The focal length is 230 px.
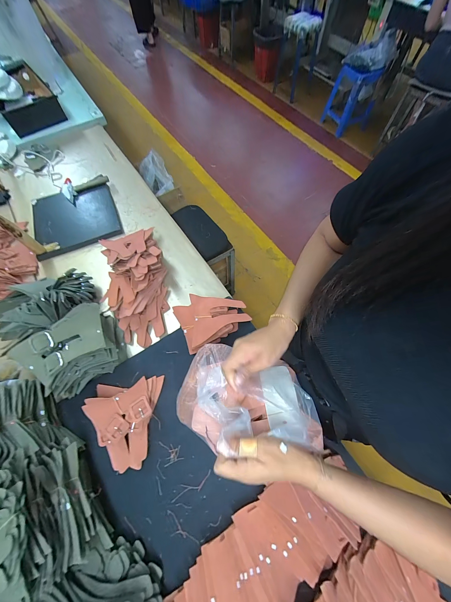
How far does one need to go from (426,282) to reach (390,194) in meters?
0.09

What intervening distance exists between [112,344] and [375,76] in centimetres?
274.4

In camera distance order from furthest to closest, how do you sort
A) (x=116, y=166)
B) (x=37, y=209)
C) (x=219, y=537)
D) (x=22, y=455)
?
(x=116, y=166) → (x=37, y=209) → (x=219, y=537) → (x=22, y=455)

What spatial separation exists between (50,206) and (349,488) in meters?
1.21

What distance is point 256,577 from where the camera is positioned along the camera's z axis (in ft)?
1.43

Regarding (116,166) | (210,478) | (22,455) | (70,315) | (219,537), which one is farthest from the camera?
(116,166)

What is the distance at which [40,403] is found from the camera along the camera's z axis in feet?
1.79

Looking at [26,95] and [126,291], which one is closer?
[126,291]

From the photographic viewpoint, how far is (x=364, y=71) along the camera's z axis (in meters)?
1.83

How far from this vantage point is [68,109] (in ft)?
3.80

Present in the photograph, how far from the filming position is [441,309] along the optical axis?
182 mm

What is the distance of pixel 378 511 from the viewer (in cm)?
27.0

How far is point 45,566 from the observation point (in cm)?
34.0

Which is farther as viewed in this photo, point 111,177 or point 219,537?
point 111,177

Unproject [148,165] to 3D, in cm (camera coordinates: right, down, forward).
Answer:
(-44.1, -78.0, 132.6)

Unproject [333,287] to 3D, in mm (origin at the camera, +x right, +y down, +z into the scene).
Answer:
(114, -14, 242)

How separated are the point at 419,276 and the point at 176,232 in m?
0.81

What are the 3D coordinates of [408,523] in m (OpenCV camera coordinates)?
(0.205, 0.249, 0.259)

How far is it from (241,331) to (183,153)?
2.04m

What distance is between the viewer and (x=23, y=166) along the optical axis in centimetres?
100.9

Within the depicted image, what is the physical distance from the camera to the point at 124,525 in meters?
0.49

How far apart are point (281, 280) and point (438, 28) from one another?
6.123ft

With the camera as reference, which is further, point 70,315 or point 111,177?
point 111,177
